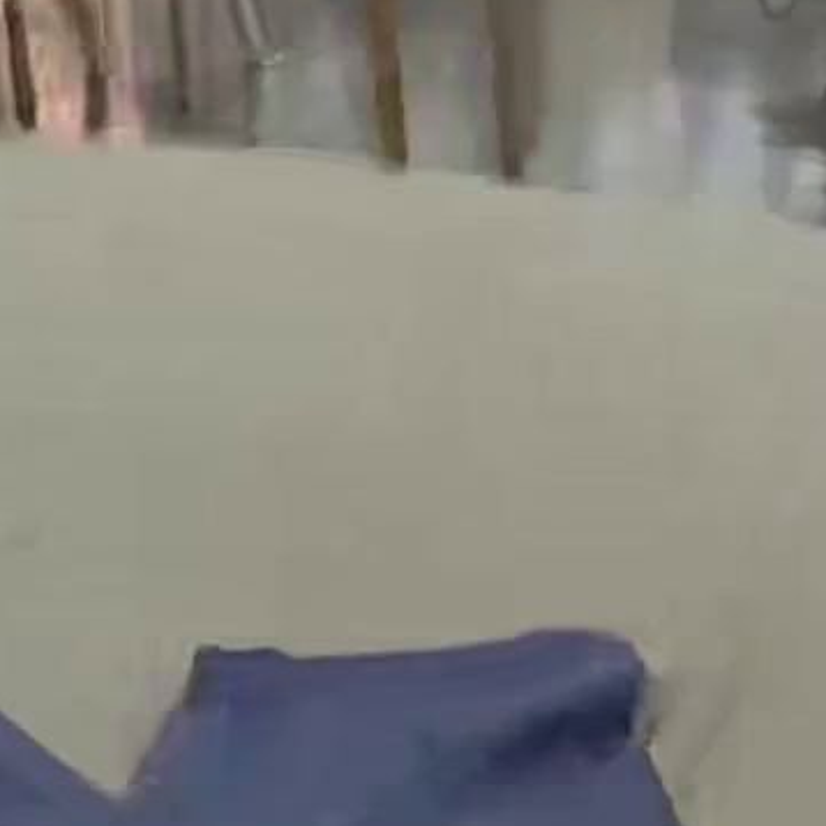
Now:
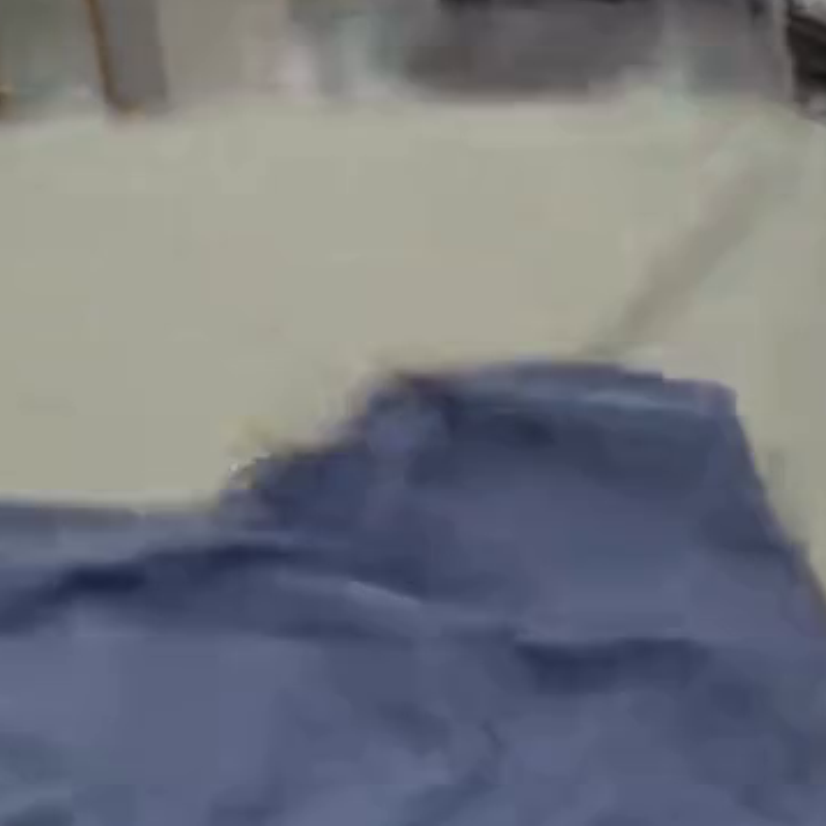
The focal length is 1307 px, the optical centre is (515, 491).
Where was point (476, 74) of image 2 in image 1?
out of view
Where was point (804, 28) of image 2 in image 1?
out of view
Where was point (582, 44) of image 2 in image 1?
out of view
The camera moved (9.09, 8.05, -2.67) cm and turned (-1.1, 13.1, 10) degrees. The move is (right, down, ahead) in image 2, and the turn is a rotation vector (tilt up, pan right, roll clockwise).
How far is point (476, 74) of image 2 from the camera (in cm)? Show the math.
Match in image 1: out of view, so can't triangulate
Depth ≈ 300.4 cm
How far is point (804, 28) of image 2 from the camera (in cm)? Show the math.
Match in image 1: out of view, so can't triangulate
Depth ≈ 231.0 cm
